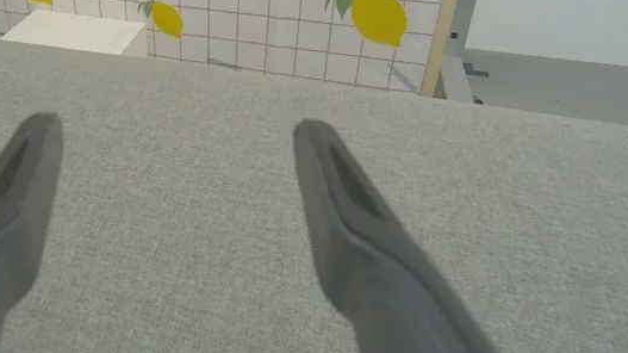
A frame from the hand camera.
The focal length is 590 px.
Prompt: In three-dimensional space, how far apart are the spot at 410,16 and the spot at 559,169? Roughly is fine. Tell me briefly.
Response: Roughly 522 mm.

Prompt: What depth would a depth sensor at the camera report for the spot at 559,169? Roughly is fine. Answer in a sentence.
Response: The camera is 375 mm from the spot at 559,169.

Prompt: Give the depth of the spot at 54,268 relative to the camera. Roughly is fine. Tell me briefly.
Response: Around 258 mm.

